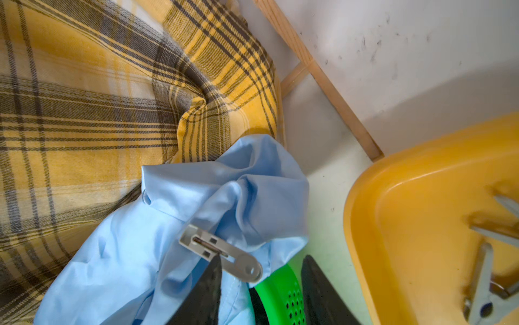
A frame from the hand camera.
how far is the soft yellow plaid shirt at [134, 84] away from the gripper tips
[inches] 9.5
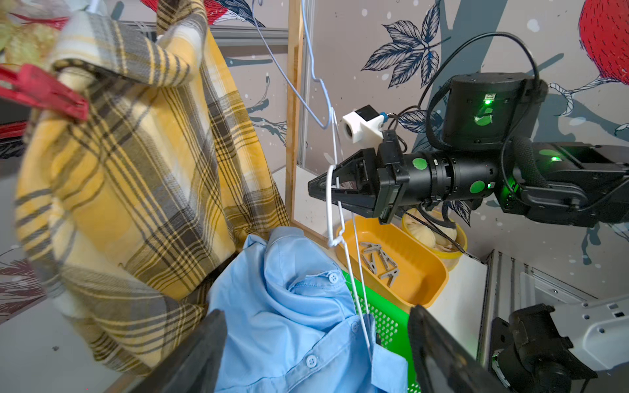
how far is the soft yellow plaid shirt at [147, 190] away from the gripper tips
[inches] 7.4
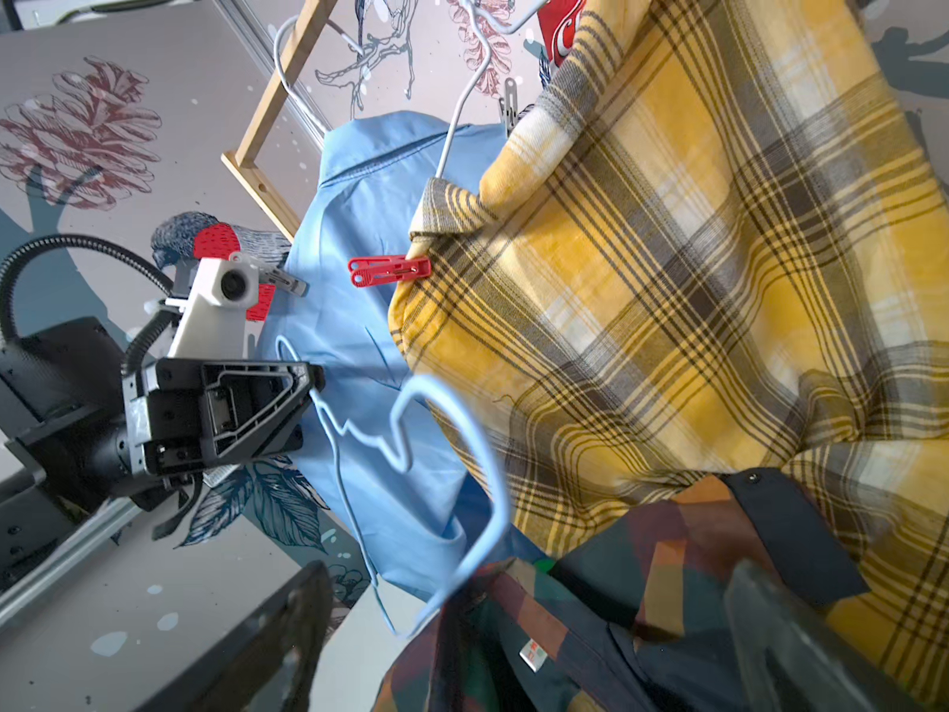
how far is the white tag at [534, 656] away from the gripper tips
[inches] 10.5
